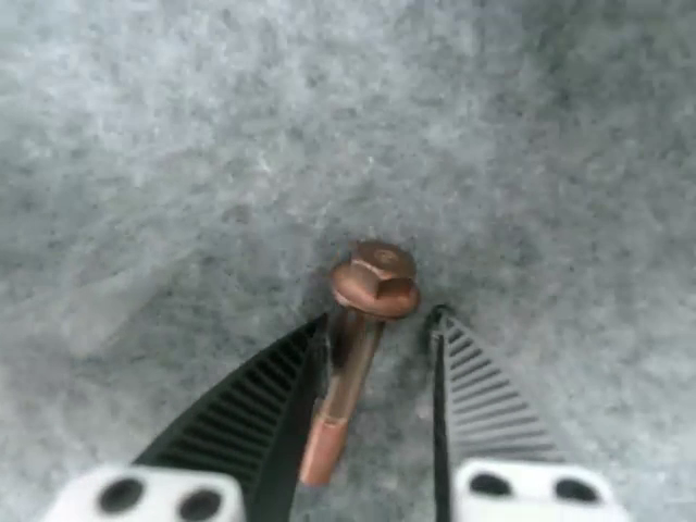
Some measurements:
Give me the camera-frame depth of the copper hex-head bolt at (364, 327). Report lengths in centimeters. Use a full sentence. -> In camera coordinates, the copper hex-head bolt at (364, 327) has a depth of 12.0 cm.
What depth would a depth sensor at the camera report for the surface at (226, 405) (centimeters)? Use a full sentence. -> The surface at (226, 405) sits 9.8 cm from the camera.
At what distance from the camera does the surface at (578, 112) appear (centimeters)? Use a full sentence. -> From the lens, the surface at (578, 112) is about 10.5 cm away.
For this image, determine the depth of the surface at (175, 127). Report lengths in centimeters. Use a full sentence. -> The depth of the surface at (175, 127) is 11.0 cm.
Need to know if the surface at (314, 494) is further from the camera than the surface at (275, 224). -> yep
